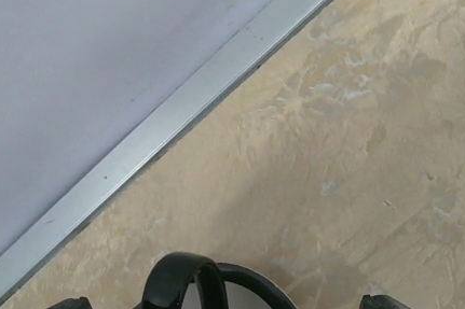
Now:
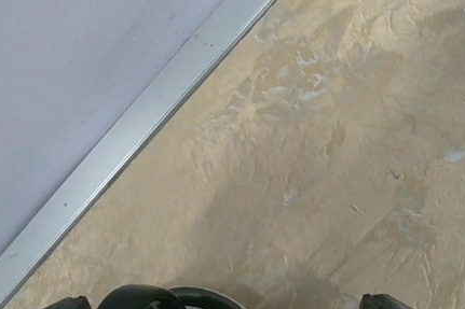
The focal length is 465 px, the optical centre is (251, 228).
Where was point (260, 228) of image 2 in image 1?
[297, 215]
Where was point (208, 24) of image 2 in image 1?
[262, 18]
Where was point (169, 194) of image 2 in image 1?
[212, 175]
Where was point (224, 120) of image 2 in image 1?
[271, 110]
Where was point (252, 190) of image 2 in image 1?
[292, 178]
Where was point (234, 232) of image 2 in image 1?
[271, 216]
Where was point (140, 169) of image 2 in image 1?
[185, 149]
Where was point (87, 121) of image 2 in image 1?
[138, 99]
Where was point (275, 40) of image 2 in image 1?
[326, 39]
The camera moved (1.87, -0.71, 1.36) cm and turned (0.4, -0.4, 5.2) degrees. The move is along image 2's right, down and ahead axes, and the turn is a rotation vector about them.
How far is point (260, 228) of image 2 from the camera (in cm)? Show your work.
Match in image 1: (297, 215)
Lens distortion: small
With the camera's turn undone = (297, 215) rotated by (-0.4, 0.4, -5.2) degrees = (299, 214)
Shift in x = 299 - 260 = 39 px
Pixels from centre = 299 - 251 = 48 px
Depth = (focal length × move right - pixels from centre × move ahead) / shift = (465 × 1.87 - 48 × 1.36) / 39 = (869.55 - 65.28) / 39 = 804.27 / 39 = 20.6 cm
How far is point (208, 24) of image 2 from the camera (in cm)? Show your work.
Match in image 1: (262, 18)
Lens distortion: small
With the camera's turn undone = (262, 18) rotated by (-0.4, 0.4, -5.2) degrees = (246, 22)
Shift in x = 246 - 208 = 38 px
Pixels from centre = 246 - 251 = -5 px
Depth = (focal length × move right - pixels from centre × move ahead) / shift = (465 × 1.87 - (-5) × 1.36) / 38 = (869.55 - (-6.8)) / 38 = 876.35 / 38 = 23.1 cm
